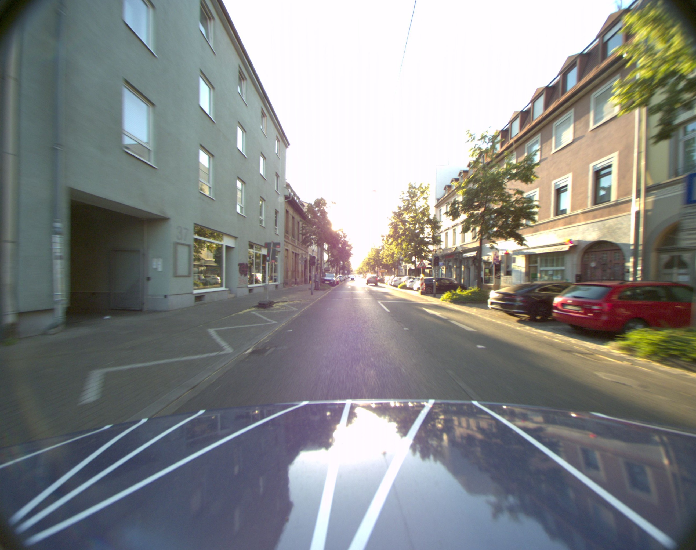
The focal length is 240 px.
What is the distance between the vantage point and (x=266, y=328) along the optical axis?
7714 millimetres

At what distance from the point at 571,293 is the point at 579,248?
365 inches

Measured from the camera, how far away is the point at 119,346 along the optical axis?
525 cm

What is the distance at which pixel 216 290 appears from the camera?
11517 mm

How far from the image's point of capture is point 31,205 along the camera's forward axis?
4.76m

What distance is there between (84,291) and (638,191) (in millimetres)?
22311

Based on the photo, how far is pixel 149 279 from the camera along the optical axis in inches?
327

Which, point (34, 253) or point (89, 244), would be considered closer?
point (34, 253)

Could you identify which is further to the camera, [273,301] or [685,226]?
[273,301]

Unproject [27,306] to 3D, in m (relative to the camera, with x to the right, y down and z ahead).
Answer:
(-6.22, 0.56, 4.73)

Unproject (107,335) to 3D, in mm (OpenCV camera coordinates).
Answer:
(-5819, 1386, 5876)

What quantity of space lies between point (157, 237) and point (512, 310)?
12577mm

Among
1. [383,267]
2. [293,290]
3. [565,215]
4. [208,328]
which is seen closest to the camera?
[208,328]

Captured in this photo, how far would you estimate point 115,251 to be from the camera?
27.3 feet

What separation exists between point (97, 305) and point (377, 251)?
58.0 meters

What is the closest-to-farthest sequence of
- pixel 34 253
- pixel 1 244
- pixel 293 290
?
pixel 1 244 < pixel 34 253 < pixel 293 290

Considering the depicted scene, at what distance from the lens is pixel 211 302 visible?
11021 mm

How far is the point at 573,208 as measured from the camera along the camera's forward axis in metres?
14.0

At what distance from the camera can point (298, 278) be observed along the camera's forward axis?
95.3ft

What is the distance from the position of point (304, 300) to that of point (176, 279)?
779 cm

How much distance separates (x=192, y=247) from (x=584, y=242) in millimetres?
19151

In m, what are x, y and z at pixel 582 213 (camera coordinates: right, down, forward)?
(12.73, -3.52, 13.34)

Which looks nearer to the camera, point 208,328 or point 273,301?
point 208,328
